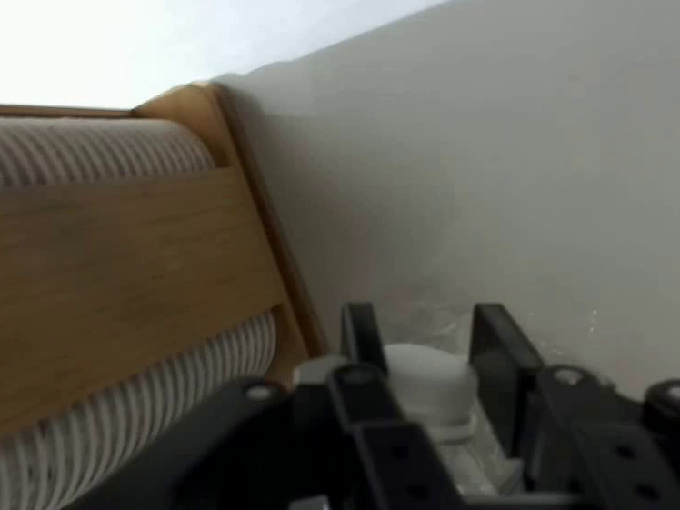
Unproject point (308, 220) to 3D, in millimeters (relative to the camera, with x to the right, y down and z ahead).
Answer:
(-21, -23, 446)

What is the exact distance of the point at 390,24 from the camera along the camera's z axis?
40.4 centimetres

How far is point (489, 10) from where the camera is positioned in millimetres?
381

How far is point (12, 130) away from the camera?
0.30 meters

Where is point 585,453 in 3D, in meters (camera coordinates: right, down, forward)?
(0.034, 0.028, 0.096)

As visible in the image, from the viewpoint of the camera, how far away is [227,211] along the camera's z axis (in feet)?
1.34

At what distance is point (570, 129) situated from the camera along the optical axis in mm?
375

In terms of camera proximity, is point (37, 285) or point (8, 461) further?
point (37, 285)

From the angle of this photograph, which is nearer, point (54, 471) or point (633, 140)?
point (54, 471)

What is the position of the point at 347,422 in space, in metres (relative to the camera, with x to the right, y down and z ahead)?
(0.001, 0.027, 0.106)

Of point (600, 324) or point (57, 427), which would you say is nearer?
point (57, 427)

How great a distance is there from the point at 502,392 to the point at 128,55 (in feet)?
1.41

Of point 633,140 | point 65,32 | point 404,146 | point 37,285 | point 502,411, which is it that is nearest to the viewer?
point 502,411

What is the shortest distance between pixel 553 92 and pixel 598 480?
31.9cm

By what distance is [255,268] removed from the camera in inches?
16.31

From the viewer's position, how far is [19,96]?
0.53 meters

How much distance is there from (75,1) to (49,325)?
1.062 ft

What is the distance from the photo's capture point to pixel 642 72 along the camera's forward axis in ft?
1.17

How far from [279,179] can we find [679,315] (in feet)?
0.82

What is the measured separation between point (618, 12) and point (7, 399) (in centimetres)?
34.3

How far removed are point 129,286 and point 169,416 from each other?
72 mm

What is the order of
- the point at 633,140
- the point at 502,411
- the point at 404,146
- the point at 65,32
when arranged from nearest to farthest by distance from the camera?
1. the point at 502,411
2. the point at 633,140
3. the point at 404,146
4. the point at 65,32

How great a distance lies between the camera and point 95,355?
0.935 ft
